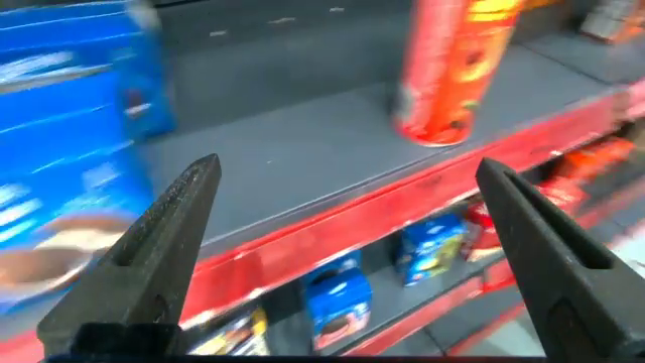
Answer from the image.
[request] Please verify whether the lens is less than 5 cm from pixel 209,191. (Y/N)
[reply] N
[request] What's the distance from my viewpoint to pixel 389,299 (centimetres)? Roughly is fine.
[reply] 58 cm
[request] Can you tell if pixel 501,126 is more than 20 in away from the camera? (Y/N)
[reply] N
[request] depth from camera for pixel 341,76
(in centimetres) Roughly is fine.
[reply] 35 cm
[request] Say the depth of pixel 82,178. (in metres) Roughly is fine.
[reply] 0.16 m
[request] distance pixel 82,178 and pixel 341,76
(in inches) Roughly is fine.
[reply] 10 in
